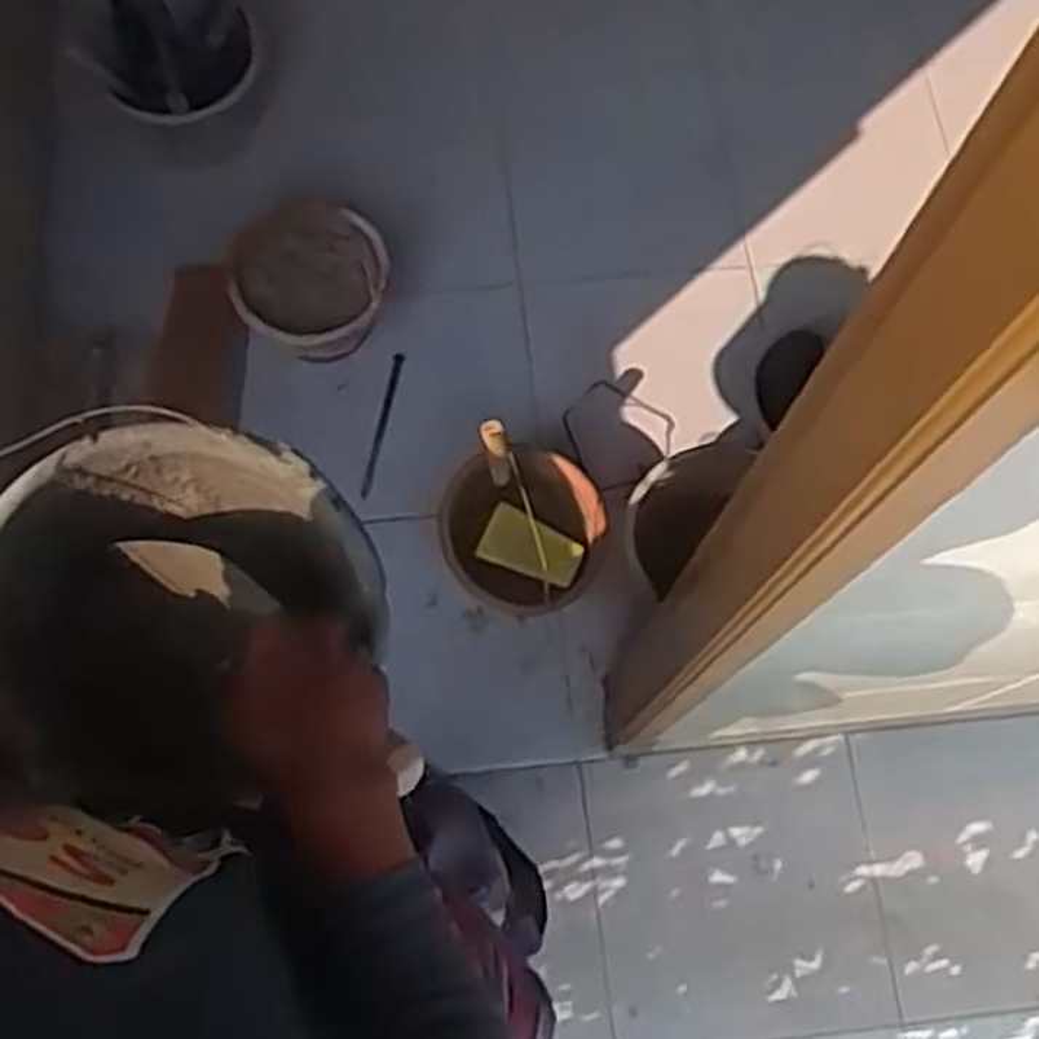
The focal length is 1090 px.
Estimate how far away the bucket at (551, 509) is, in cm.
158.5
